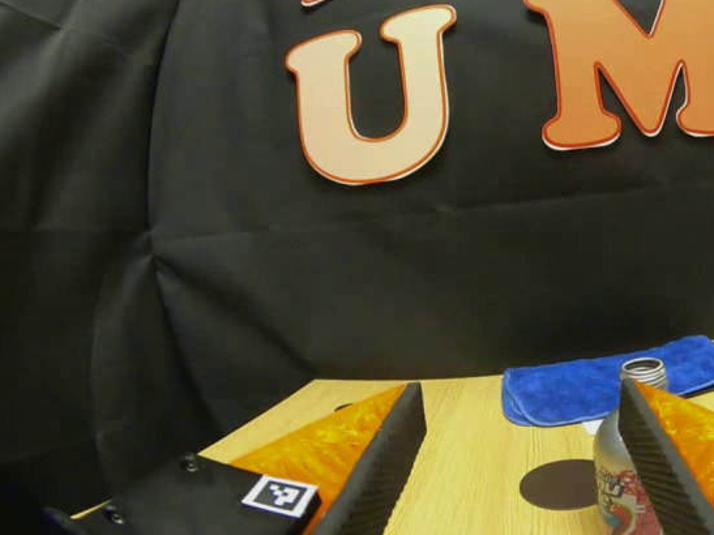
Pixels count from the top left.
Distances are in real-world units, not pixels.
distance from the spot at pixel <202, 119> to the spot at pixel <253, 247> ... 11.3 inches.
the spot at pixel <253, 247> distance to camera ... 28.0 inches.
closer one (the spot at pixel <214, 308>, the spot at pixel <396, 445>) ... The spot at pixel <396, 445>.
